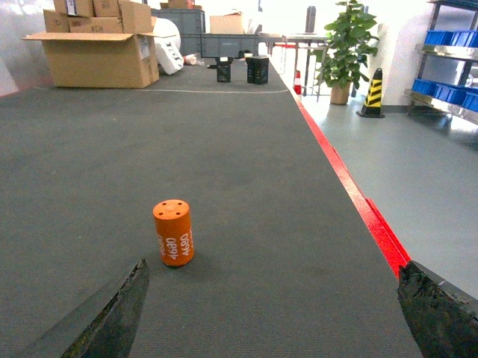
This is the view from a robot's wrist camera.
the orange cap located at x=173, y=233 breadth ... 4.1 centimeters
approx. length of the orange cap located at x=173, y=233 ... 8.8 centimeters
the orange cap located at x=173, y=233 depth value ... 36.1 centimeters
